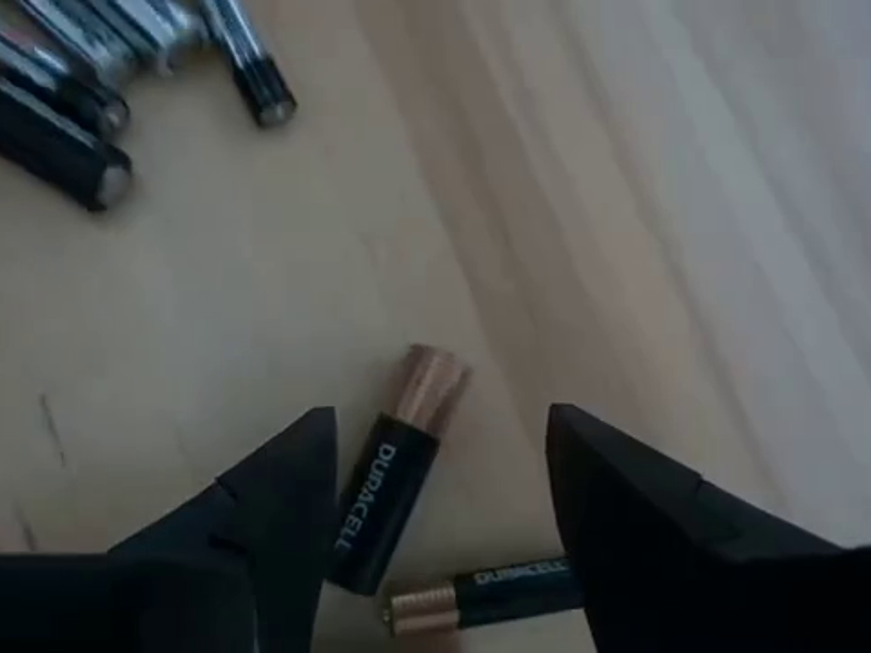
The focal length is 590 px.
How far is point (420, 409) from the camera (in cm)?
11.7
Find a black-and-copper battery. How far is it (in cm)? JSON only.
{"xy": [80, 98], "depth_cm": 12.1}
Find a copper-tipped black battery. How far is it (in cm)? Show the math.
Position in the image: (381, 490)
Opposite edges: (341, 585), (444, 350)
Size in the image = √((444 − 341)² + (585 − 350)²) = 257 px
Actual size ≈ 5.0 cm
Distance = focal length × actual size / size in the image = 590 × 5.0 / 257 = 11.5 cm
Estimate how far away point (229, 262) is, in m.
0.13
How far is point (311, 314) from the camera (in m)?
0.13
